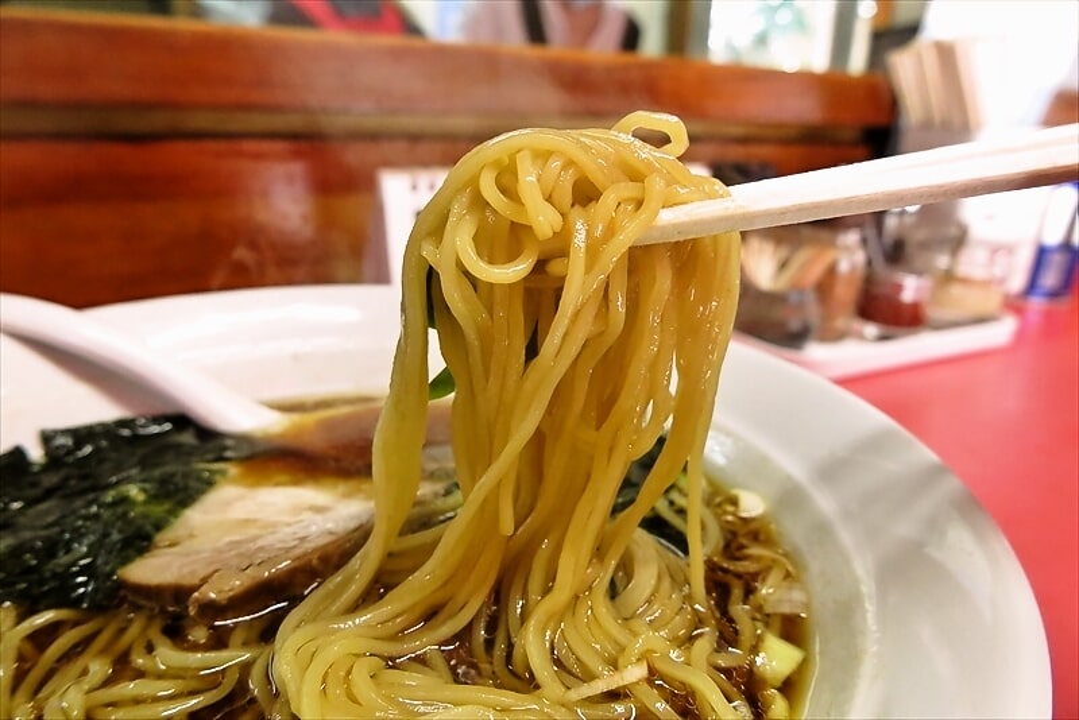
- Give me the depth of the white tray. (Unit: inches) Number only.
= 22.2
- Going by depth from the camera, is the seasoning jar at (840, 285) the nearer one relative to point (1016, 223)? Return a boolean.
= True
- Give me the depth of point (19, 430). (Unit: inches) Number only.
= 17.7
